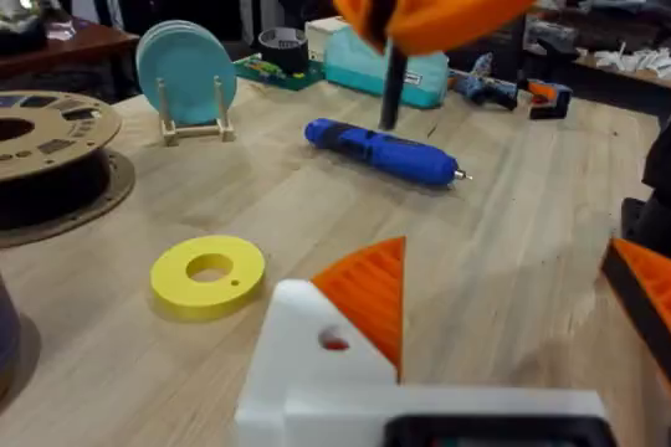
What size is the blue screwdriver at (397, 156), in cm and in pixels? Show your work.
Real span: about 22.3 cm
Edge pixels: (304, 131), (470, 176)
Span in pixels = sqrt((470 - 304)^2 + (176 - 131)^2) = 172 px
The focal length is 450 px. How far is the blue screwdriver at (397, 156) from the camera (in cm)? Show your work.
Depth = focal length * real span / span in pixels = 450 * 22.3 / 172 = 58.3 cm
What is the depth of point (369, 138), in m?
0.564
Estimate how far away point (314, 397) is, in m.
0.107
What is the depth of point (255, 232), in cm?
44.9
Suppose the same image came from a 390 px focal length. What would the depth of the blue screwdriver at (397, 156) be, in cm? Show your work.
Depth = focal length * real span / span in pixels = 390 * 22.3 / 172 = 50.6 cm
